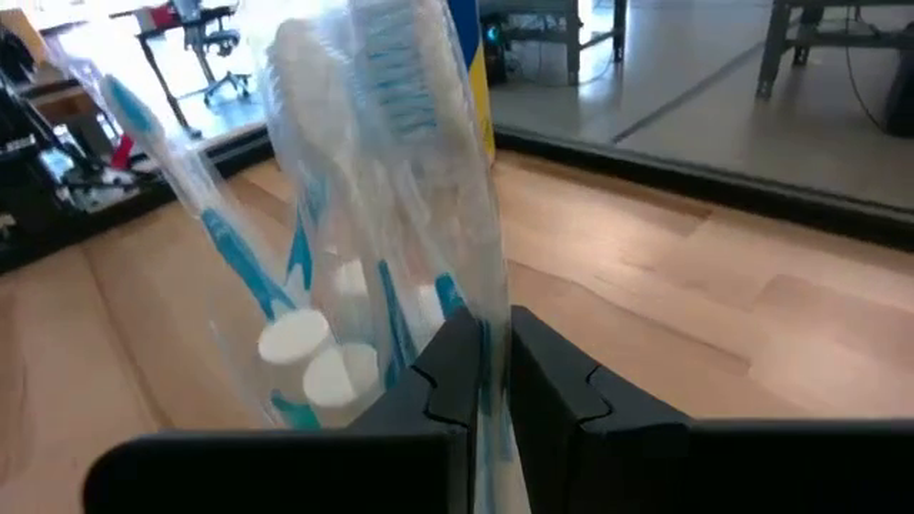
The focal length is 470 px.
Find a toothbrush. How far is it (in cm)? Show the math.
Position in the image: (189, 177)
Endpoints: (184, 204), (212, 182)
Apparent size = sqrt((212 - 184)**2 + (204 - 182)**2) = 36 px
Physical size ~ 1.4 cm
Depth = focal length * physical size / apparent size = 470 * 1.4 / 36 = 18.3 cm
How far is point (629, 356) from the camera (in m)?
0.23
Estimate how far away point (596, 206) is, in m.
0.34
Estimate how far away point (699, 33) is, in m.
3.60
